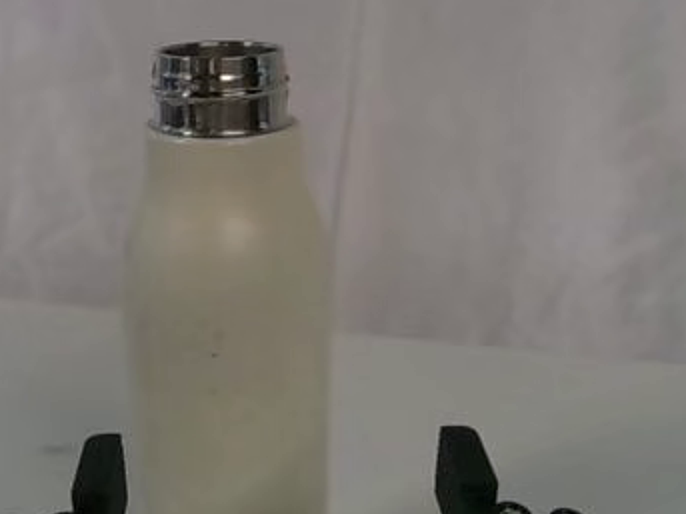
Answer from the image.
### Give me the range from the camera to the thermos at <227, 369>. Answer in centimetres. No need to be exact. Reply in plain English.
22 cm from the camera.

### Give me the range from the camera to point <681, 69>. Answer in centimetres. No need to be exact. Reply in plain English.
51 cm from the camera.

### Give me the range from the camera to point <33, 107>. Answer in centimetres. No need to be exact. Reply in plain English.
58 cm from the camera.

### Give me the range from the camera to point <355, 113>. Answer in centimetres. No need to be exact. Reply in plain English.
55 cm from the camera.

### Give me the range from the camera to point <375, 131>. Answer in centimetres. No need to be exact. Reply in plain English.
55 cm from the camera.

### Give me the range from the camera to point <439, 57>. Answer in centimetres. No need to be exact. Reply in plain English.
53 cm from the camera.

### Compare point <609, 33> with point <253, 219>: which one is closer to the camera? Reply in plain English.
Going with point <253, 219>.

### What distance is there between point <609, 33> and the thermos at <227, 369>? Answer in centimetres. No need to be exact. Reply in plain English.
About 39 cm apart.

